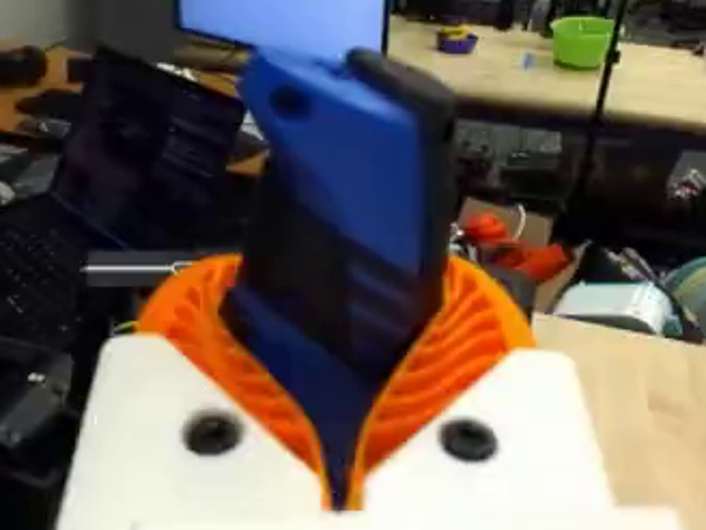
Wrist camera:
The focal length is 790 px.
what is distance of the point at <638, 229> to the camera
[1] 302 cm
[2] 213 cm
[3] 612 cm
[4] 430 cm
[2]
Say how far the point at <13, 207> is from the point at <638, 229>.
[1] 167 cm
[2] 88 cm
[1]
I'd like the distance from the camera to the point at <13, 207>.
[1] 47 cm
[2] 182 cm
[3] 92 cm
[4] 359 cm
[3]
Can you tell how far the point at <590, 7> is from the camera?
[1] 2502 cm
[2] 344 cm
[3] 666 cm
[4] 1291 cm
[2]
